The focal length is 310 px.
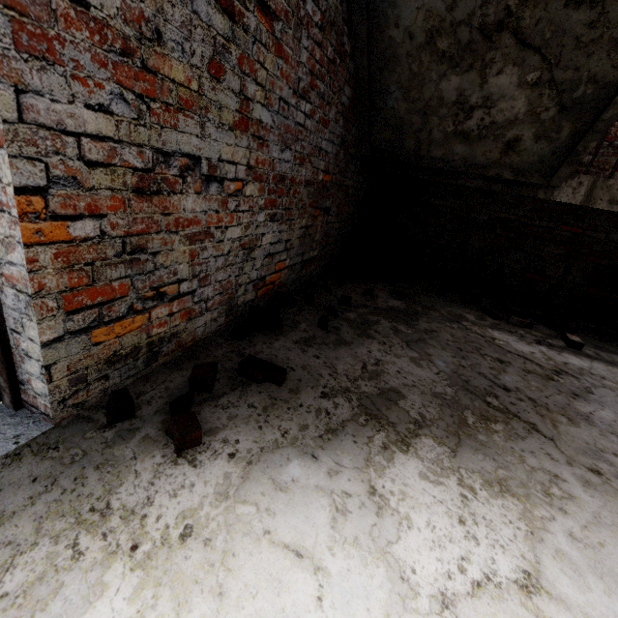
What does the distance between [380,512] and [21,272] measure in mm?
1616

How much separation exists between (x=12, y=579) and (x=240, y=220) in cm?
190

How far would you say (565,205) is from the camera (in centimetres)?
498

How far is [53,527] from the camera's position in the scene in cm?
100

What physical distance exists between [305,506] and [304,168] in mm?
2590

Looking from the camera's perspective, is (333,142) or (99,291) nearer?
(99,291)

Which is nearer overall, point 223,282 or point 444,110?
point 223,282

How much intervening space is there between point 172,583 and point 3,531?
561 millimetres

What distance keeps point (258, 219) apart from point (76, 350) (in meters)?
1.47

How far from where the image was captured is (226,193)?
1.92 metres

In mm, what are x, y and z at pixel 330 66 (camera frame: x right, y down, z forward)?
(182, -2082, 2660)

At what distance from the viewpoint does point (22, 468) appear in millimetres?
1150

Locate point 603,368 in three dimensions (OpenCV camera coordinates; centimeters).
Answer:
(291, 59, 306)

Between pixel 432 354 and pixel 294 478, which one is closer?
pixel 294 478

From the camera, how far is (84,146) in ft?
3.66

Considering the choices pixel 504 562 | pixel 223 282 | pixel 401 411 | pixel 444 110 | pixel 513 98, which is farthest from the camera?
pixel 444 110

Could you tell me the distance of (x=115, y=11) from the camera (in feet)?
3.53

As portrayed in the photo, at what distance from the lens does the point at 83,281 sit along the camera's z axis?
1264 millimetres

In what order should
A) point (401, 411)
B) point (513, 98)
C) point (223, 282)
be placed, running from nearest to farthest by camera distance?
point (401, 411) < point (223, 282) < point (513, 98)

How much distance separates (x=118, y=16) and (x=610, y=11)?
3.20 meters

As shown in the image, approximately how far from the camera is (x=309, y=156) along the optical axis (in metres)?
2.82

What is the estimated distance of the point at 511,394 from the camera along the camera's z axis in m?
2.29

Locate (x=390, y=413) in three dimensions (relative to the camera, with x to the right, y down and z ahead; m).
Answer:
(0.48, 0.62, 1.83)
